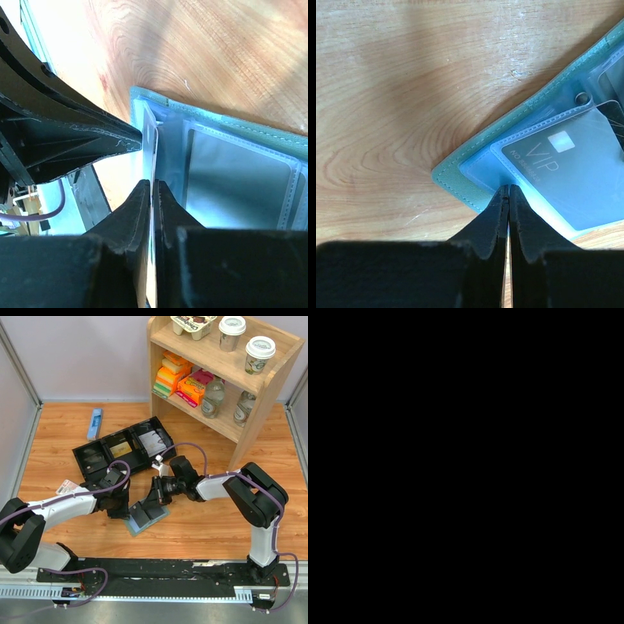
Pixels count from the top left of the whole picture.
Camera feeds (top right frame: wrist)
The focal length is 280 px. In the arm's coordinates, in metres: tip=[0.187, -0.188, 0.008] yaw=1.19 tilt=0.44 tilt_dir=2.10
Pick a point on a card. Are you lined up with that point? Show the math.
Card: at (567, 174)
Spot straight below the gripper: (505, 183)
Error right in the picture: about 0.025 m
Error up in the picture: about 0.016 m
Picture right, in the arm's axes = (cos(yaw), sin(yaw)) = (cos(1.19), sin(1.19)) = (0.372, 0.928)
Picture up, in the arm's axes = (-sin(yaw), cos(yaw)) = (-0.928, 0.372)
Move = error right * picture right + error up * picture up = 0.025 * (0.372, 0.928) + 0.016 * (-0.928, 0.372) = (-0.006, 0.029) m
New position = tip + move = (0.187, -0.188) + (-0.006, 0.029) = (0.181, -0.159) m
Length of the move = sqrt((-0.006)^2 + 0.029^2) = 0.030 m
Lined up (within 0.02 m)? 0.030 >= 0.02, so no
